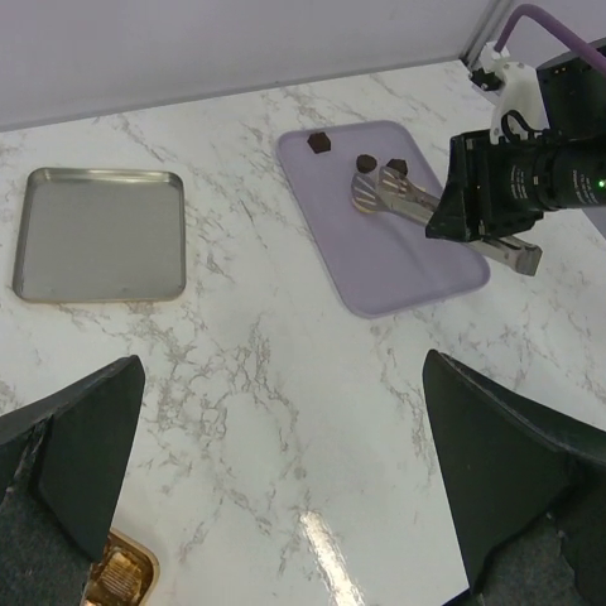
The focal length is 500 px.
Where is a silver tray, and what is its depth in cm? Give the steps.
Pixel: (100, 239)
Opposite edges: (19, 235), (184, 235)
Size in the image = 184 - 19 = 165 px
True size ≈ 18.8 cm
Depth = focal length · true size / size in the image = 500 · 18.8 / 165 = 57.0 cm
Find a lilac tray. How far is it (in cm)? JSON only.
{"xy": [386, 268], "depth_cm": 64.4}
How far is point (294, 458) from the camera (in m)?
0.512
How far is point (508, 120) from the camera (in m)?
0.434
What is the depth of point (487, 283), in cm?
66.4
